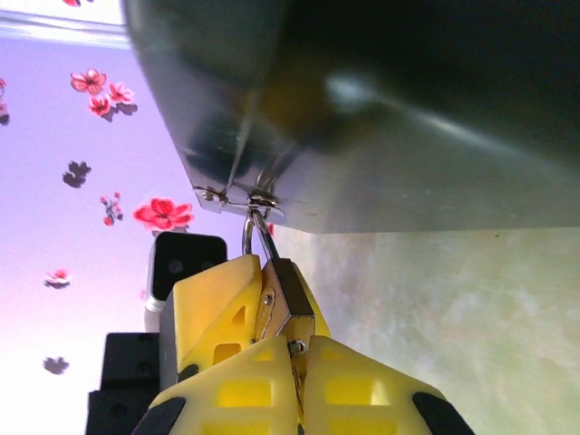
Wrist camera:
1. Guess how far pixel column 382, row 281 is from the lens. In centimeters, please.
Approximately 24.3 centimeters.
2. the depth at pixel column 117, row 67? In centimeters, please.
Somewhere near 75.2 centimeters.
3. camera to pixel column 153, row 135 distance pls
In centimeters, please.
Maybe 75.1 centimeters.
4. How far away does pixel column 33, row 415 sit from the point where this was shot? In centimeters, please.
Close to 64.2 centimeters.
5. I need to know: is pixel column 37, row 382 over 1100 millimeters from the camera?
no
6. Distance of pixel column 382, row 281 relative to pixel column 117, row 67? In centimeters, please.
That's roughly 76.6 centimeters.
